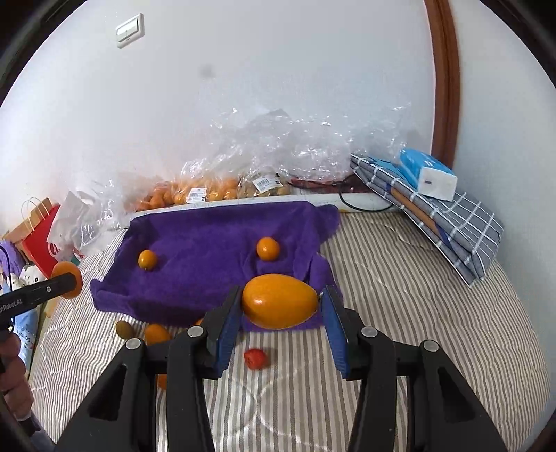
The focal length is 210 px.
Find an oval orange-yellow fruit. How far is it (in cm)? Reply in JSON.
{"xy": [275, 301], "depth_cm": 10.5}
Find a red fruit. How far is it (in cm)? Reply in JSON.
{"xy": [255, 358], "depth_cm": 18.4}
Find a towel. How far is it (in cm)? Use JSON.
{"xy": [205, 250], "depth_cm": 33.4}
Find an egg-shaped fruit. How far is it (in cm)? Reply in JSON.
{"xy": [147, 259], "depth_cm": 29.6}
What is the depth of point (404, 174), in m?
0.406
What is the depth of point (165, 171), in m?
0.498
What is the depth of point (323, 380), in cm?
17.4
